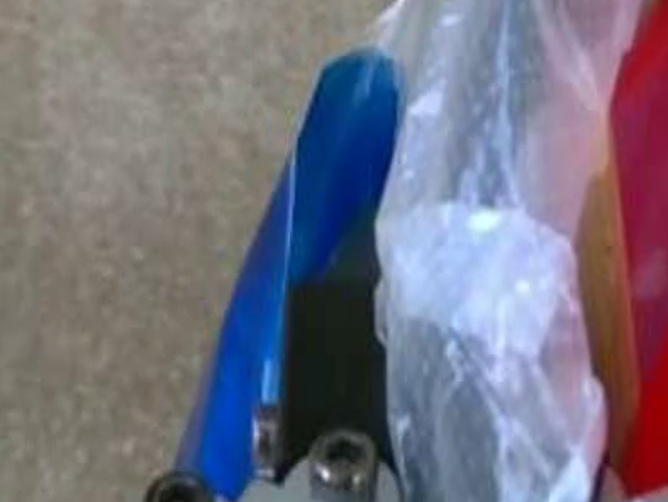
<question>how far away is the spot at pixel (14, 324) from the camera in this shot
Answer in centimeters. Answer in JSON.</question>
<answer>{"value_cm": 35.6}</answer>
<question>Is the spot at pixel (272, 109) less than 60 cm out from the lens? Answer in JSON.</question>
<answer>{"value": true}</answer>
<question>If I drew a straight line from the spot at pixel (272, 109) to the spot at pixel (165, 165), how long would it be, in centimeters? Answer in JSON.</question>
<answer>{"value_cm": 5.6}</answer>
